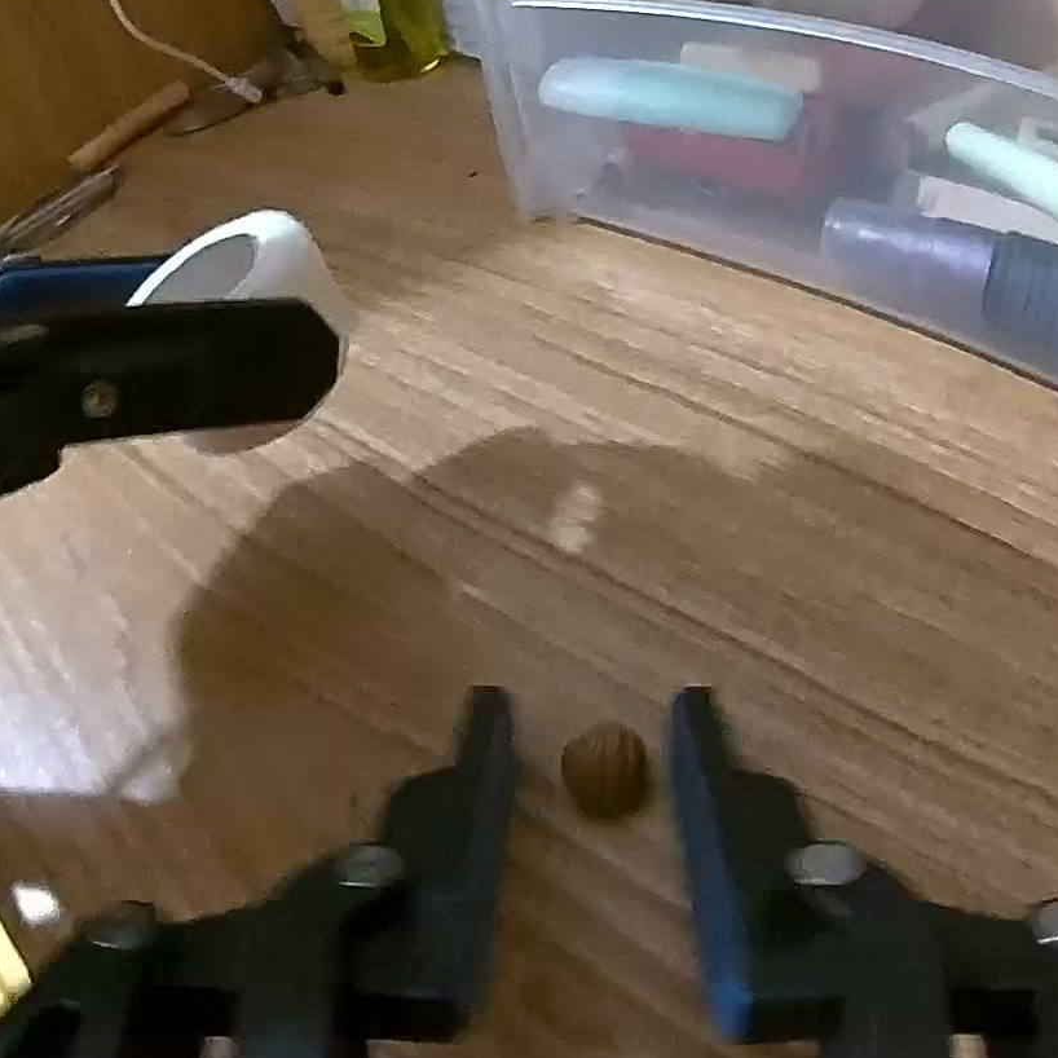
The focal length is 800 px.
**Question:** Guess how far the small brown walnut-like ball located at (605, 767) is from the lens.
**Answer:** 124 mm

